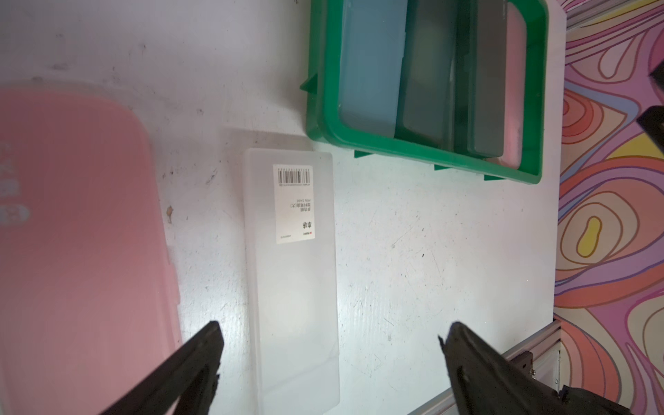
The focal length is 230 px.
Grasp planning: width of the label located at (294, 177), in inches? 1.2 inches
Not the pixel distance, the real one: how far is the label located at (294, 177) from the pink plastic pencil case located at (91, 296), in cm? 13.3 centimeters
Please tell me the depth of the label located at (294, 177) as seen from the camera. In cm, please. 17.6 centimeters
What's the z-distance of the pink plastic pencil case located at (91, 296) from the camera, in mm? 129 millimeters
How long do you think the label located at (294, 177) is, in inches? 2.2 inches
